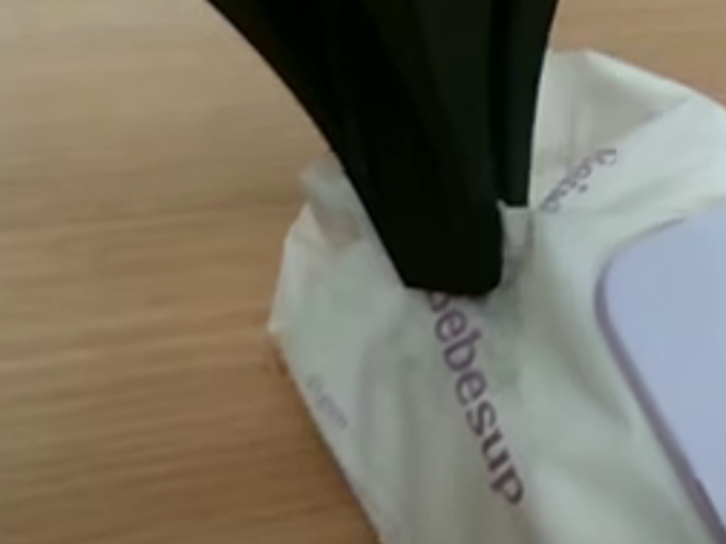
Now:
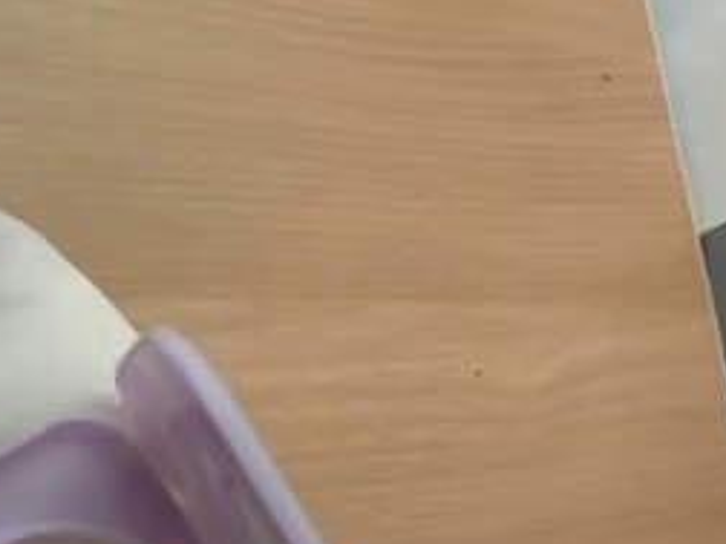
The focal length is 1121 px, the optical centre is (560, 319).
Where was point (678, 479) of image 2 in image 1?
out of view
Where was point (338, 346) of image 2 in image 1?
out of view
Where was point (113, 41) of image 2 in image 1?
out of view
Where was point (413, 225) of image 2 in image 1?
out of view
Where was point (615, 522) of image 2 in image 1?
out of view
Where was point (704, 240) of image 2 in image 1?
out of view
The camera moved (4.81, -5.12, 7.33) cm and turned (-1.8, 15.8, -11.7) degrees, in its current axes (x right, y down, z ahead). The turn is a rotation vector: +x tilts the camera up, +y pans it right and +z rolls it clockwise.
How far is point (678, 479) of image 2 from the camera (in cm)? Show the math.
Same point in image 1: out of view, so can't triangulate
Depth: about 34.8 cm
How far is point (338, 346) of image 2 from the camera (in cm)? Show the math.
Same point in image 1: out of view, so can't triangulate
Depth: about 28.0 cm
